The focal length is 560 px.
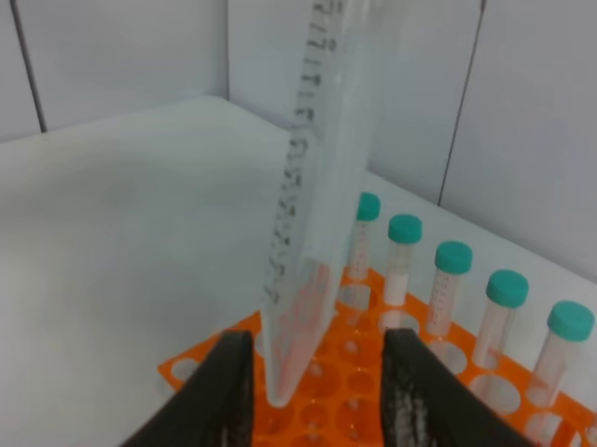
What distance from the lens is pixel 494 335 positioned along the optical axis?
1.056 feet

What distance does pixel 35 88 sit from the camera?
2.151 feet

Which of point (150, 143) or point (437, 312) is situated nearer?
point (437, 312)

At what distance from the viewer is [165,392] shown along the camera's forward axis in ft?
1.231

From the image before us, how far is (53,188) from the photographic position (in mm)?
584

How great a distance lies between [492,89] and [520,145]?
2.22 inches

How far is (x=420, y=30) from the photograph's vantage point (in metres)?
0.545

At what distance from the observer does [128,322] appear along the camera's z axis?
42.7 centimetres

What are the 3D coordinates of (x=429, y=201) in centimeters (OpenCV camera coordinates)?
(14.3, -2.8, 60.6)

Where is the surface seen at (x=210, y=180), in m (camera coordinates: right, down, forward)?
(-0.095, -0.052, 0.619)

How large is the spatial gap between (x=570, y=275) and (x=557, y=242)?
0.030 meters

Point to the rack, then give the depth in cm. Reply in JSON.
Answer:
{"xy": [359, 368], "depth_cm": 33.3}

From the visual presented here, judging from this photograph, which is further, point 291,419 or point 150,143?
point 150,143

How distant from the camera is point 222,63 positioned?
2.654ft

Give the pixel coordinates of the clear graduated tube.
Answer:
[312, 214]

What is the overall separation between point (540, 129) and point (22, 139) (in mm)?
565

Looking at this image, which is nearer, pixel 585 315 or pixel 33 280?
pixel 585 315

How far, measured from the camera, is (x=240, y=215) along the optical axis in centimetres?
56.3

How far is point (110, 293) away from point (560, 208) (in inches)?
15.25
